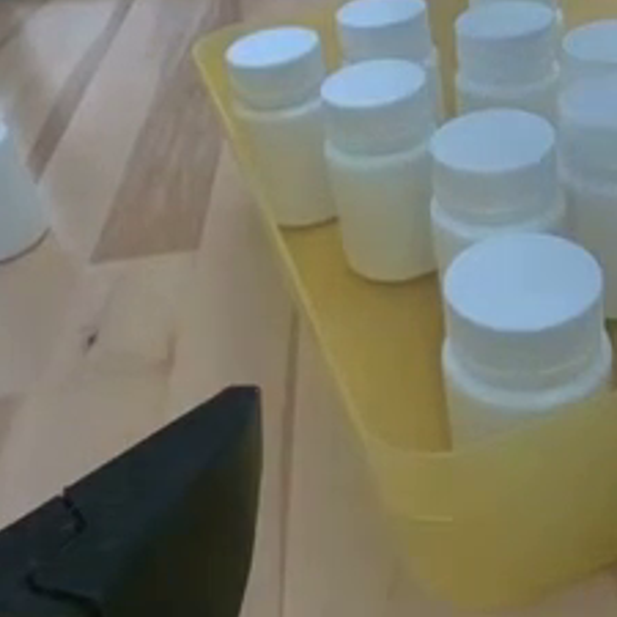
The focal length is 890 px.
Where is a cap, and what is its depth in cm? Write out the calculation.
Position in the image: (275, 64)
Edge pixels: (232, 77), (321, 59)
Apparent span = √((321 - 232)² + (77 - 59)²) = 91 px
Actual span ≈ 3.3 cm
Depth = focal length · actual span / apparent span = 890 · 3.3 / 91 = 32.3 cm
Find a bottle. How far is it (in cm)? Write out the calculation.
Position in the image: (379, 122)
Edge pixels: (375, 61), (387, 280)
Apparent span = √((387 - 375)² + (280 - 61)²) = 219 px
Actual span ≈ 7.6 cm
Depth = focal length · actual span / apparent span = 890 · 7.6 / 219 = 30.9 cm
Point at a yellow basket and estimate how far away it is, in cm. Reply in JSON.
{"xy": [514, 508], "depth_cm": 19.0}
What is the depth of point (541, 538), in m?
0.20
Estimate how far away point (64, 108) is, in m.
0.50
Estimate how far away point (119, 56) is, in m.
0.55
